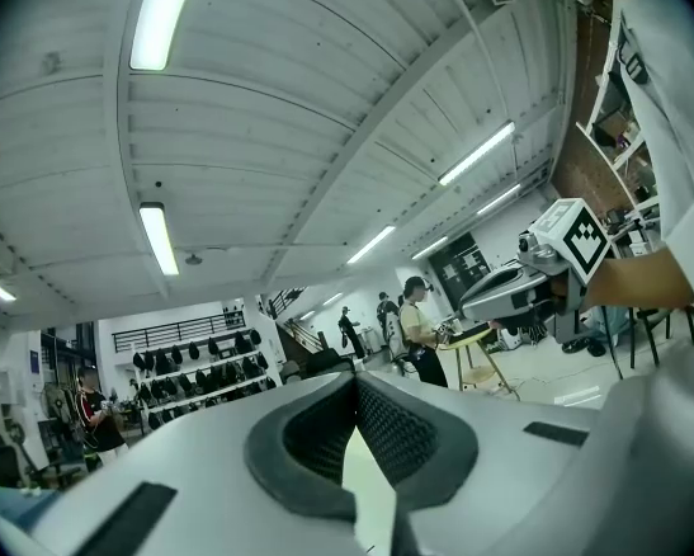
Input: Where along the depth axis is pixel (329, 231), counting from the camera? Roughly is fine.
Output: That's 3.3 metres.
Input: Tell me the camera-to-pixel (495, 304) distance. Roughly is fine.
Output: The camera is 0.2 metres from pixel (495, 304).
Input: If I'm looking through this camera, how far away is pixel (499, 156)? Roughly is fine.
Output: 2.6 metres, roughly.
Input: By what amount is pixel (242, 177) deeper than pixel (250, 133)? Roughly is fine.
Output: Depth difference is 0.4 metres.
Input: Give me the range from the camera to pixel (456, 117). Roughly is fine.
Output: It's roughly 1.7 metres from the lens.
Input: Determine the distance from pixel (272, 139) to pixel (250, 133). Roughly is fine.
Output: Close to 0.2 metres.
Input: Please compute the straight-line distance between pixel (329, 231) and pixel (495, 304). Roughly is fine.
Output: The distance is about 3.2 metres.
